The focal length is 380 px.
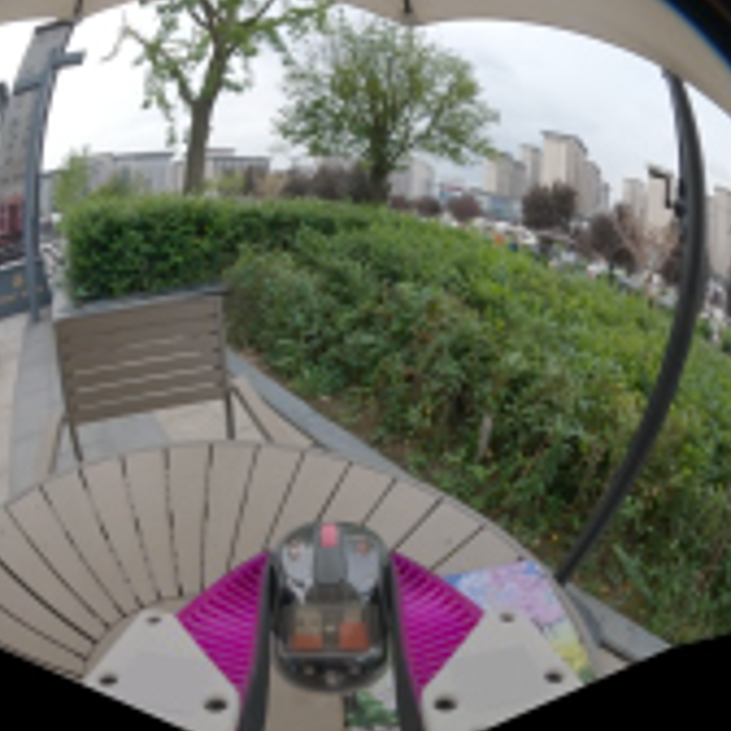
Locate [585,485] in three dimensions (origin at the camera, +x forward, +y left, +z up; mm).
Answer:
(1372, -953, -474)

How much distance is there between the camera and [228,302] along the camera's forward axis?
3.05 metres

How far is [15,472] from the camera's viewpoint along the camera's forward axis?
1.28m

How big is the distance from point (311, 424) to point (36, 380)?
2254mm

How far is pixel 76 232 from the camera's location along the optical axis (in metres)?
2.38

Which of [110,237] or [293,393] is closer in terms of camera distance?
[293,393]

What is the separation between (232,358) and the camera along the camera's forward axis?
2.74 m

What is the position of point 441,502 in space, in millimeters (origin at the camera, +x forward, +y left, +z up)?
(512, -112, -192)

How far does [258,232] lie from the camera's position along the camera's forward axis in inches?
142.83

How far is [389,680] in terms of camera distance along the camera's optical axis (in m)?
0.26

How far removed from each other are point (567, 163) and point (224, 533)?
6665mm

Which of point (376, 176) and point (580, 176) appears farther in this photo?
point (376, 176)

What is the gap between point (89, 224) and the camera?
2.39 m

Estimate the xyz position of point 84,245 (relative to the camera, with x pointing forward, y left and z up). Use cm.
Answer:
(245.3, 232.1, 111.3)

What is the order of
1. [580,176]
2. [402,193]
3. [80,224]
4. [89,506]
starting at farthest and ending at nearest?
[402,193], [580,176], [80,224], [89,506]

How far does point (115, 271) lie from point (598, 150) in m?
6.48

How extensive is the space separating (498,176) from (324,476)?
688.9cm

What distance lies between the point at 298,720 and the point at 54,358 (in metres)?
3.48

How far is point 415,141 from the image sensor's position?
556.1 cm

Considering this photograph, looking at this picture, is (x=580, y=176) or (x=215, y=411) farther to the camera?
(x=580, y=176)

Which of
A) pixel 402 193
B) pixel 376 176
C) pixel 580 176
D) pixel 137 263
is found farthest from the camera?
pixel 402 193

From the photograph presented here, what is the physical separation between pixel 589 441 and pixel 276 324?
81.07 inches

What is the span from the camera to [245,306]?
112.16 inches
